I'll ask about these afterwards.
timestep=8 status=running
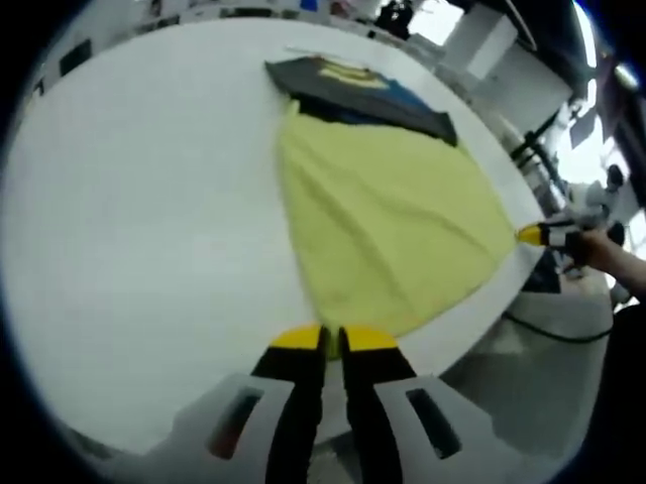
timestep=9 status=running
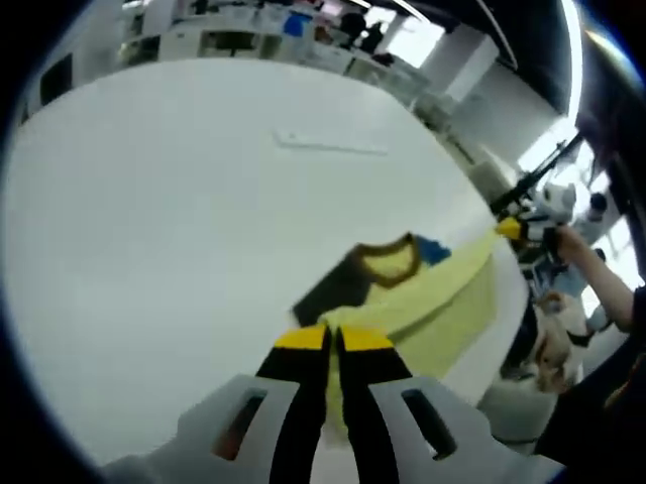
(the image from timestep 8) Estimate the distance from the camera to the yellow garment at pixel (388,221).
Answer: 174 mm.
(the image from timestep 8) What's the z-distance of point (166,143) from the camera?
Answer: 142 mm.
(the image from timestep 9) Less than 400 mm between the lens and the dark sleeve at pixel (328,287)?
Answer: Yes.
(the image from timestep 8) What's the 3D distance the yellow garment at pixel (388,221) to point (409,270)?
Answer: 43 mm.
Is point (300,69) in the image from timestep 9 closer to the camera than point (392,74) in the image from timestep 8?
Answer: No.
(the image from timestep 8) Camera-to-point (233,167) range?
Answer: 154 mm.
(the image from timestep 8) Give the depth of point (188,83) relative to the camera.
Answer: 189 mm.
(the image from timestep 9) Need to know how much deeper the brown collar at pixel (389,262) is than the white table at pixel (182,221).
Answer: 88 mm.
